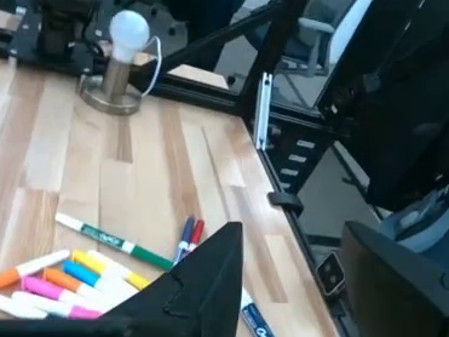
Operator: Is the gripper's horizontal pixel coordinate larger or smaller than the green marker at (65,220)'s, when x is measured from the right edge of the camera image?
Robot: Smaller.
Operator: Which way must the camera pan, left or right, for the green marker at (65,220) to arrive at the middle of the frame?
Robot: Left.
